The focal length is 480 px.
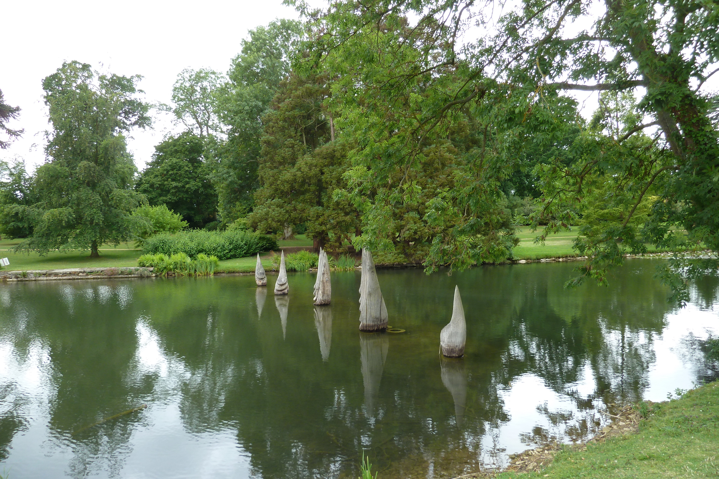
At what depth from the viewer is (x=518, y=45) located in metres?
7.75

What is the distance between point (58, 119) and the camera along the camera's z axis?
95.4ft

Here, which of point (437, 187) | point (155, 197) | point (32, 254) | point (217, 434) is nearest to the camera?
point (217, 434)

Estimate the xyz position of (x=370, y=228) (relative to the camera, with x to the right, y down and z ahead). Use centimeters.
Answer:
(20, -21, 885)

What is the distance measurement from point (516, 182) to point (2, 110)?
42.5 metres

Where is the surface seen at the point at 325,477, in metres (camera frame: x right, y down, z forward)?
(-0.43, 3.03, 6.07)

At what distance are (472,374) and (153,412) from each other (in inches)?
238

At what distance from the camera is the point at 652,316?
1413 cm

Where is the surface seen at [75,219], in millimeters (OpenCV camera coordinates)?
(-17890, -1281, 30078)

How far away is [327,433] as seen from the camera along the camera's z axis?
728 cm

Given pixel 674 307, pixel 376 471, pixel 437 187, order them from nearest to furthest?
pixel 376 471 → pixel 674 307 → pixel 437 187

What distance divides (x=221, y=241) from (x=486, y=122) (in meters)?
25.4

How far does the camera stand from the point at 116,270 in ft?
87.0

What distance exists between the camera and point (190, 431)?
7562mm

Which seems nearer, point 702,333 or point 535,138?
point 535,138

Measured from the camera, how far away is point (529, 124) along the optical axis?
621 centimetres

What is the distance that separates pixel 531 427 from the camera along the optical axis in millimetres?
7230

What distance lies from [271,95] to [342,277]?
1874cm

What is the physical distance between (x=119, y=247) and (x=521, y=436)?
128ft

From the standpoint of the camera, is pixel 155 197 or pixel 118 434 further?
pixel 155 197

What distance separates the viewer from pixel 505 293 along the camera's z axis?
19219 millimetres

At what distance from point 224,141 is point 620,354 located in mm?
35485

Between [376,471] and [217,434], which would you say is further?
[217,434]
